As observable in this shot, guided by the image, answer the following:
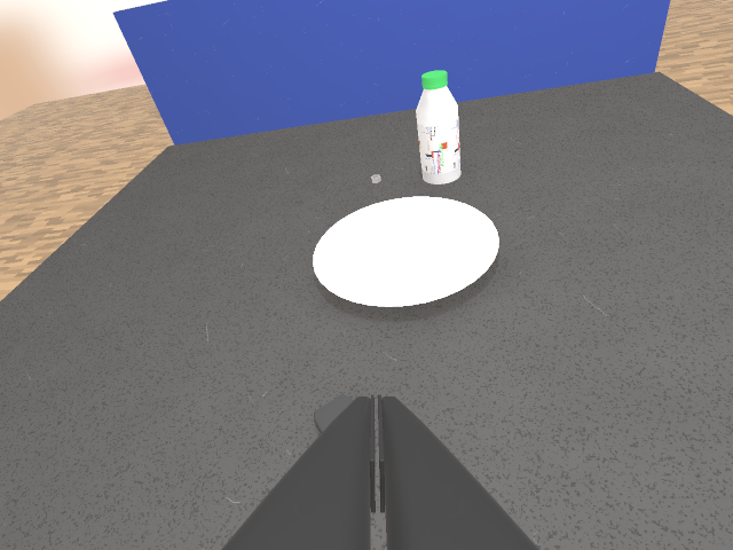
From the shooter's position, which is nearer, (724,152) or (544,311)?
(544,311)

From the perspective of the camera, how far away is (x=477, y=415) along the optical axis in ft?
0.996

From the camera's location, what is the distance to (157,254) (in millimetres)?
560

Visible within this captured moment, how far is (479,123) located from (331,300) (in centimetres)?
45.4

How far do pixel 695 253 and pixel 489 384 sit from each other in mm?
239

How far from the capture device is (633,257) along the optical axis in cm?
40.0

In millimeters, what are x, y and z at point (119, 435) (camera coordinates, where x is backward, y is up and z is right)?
(-344, -128, -197)

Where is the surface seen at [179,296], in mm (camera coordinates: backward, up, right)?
(-479, -24, -208)

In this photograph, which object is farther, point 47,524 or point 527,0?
point 527,0

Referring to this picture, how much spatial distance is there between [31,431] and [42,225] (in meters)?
2.372

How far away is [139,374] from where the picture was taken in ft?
1.296

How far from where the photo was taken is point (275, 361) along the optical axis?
37.7 cm

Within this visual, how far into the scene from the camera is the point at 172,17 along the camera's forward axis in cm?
79.4

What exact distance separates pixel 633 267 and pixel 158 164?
0.807 meters

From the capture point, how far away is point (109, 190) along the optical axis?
2457 mm

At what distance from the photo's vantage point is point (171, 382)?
0.380 metres

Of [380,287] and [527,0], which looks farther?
[527,0]
